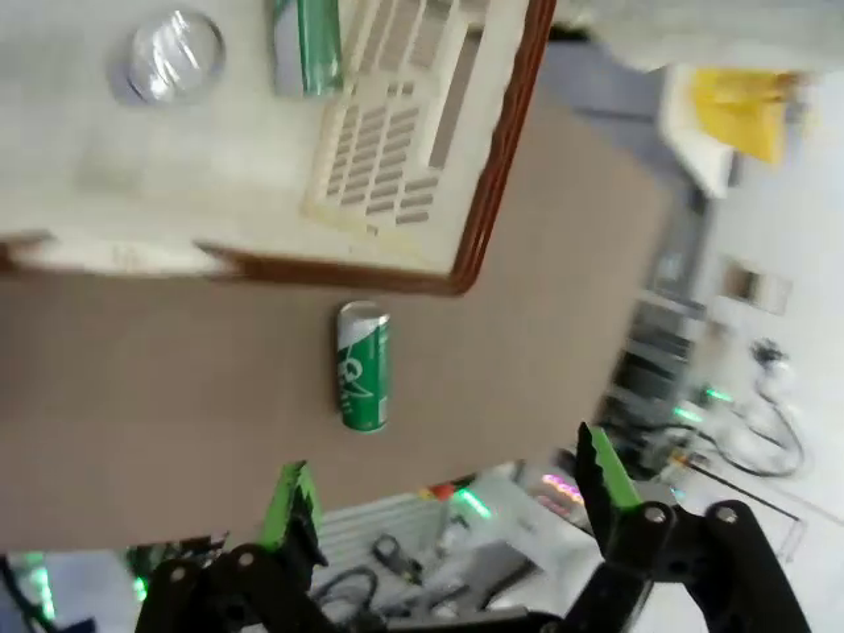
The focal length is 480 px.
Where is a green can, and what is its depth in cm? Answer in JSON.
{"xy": [361, 367], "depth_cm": 46.6}
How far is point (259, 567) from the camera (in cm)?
9.6
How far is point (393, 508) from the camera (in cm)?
89.8
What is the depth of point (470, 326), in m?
0.63
